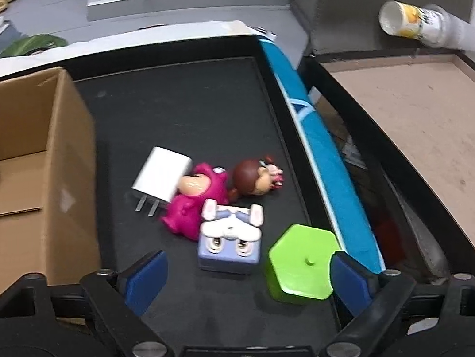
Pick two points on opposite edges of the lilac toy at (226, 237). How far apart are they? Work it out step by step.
True span ≈ 4.4 cm
Endpoints: (199, 234), (260, 241)
Span in the image = √((260 − 199)² + (241 − 234)²) = 61 px
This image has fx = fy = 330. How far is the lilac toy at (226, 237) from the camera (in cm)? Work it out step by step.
Distance from the camera = focal length × true span / span in the image = 330 × 4.4 / 61 = 23.8 cm
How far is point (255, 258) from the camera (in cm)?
23.4
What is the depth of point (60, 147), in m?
0.206
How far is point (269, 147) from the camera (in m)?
0.330
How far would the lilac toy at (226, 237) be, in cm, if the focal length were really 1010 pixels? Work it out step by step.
Distance from the camera = focal length × true span / span in the image = 1010 × 4.4 / 61 = 72.9 cm
